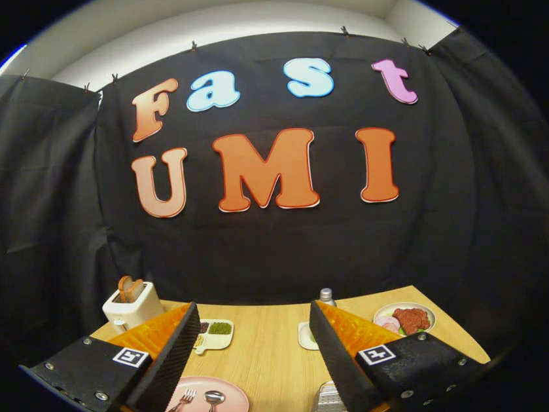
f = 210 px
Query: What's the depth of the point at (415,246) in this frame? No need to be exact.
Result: 70 centimeters.
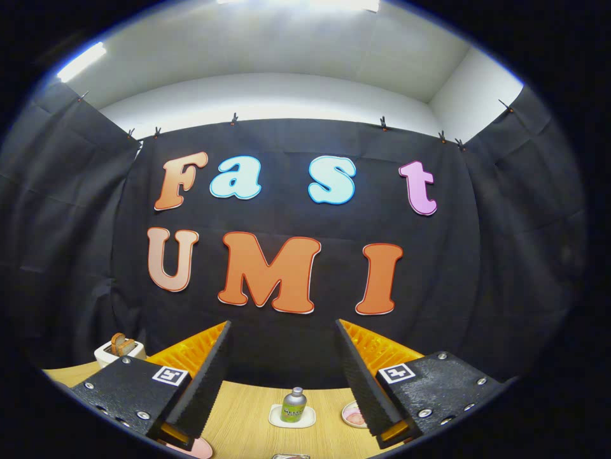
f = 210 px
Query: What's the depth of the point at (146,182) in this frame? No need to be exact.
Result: 86 centimeters.
